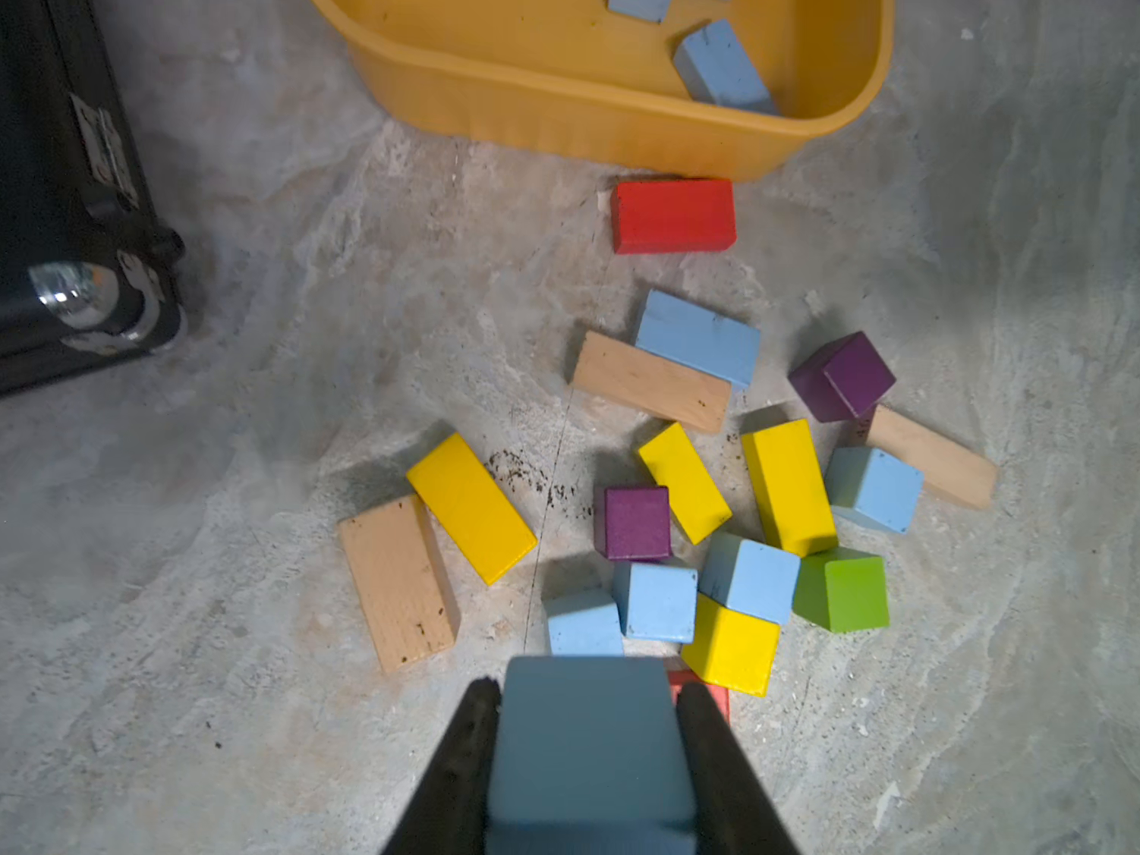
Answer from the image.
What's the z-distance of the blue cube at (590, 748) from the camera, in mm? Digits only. 79
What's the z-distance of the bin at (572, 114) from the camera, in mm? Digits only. 212
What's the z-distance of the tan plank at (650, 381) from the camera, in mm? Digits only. 243
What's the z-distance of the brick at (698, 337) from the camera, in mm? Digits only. 248
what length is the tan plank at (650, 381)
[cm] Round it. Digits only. 8
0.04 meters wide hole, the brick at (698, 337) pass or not yes
